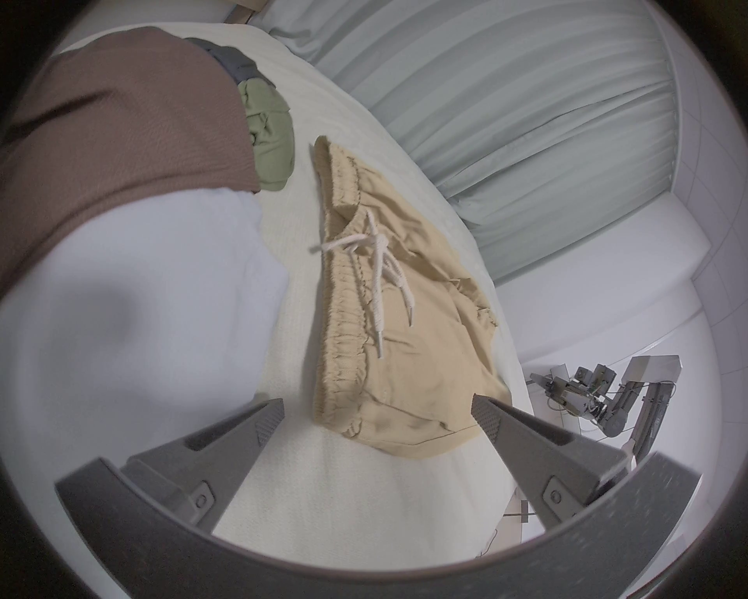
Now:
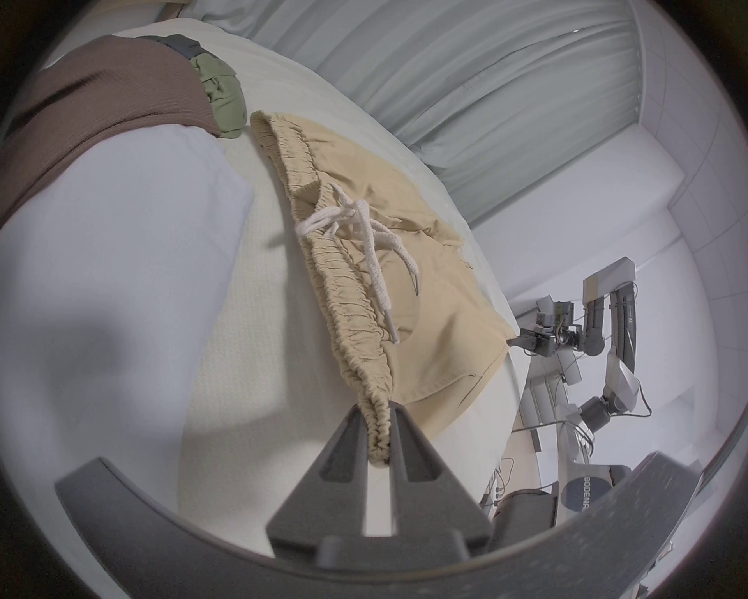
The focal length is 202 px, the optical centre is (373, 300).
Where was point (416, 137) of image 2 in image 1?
[456, 190]
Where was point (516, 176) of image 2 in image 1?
[547, 240]
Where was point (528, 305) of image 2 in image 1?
[541, 370]
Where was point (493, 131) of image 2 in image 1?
[530, 193]
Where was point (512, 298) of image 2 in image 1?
[526, 361]
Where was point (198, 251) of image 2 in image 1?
[215, 390]
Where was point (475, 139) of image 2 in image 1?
[512, 199]
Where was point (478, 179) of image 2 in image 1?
[509, 239]
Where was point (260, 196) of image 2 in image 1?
[293, 278]
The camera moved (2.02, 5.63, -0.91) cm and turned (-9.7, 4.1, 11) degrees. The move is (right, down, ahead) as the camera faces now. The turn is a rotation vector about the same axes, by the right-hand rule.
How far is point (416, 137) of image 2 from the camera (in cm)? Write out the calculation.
Same point in image 1: (456, 190)
Lens distortion: too large to triangulate
Estimated depth ≈ 107.1 cm
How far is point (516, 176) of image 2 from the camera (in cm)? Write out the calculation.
Same point in image 1: (547, 240)
Lens distortion: too large to triangulate
Estimated depth ≈ 148.6 cm
